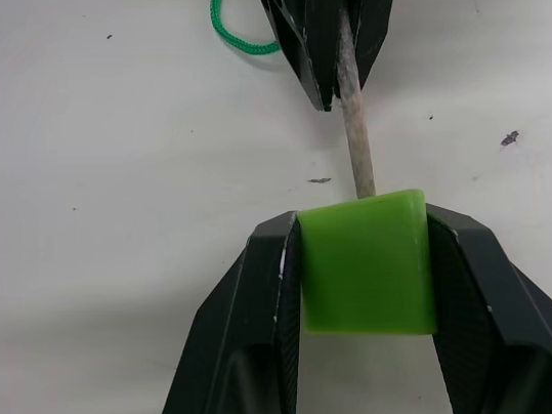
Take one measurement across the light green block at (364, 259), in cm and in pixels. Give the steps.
Physical span ≈ 2.8 cm
Edge pixels: (359, 200), (371, 334)
Span in the image = √((371 − 359)² + (334 − 200)²) = 135 px
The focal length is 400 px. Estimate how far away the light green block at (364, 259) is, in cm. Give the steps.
Depth = focal length × physical span / span in the image = 400 × 2.8 / 135 = 8.3 cm
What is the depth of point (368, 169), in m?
0.098
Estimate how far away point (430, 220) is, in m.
0.083
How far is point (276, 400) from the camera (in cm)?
6.4
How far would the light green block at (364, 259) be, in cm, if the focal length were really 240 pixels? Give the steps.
Depth = focal length × physical span / span in the image = 240 × 2.8 / 135 = 5.0 cm
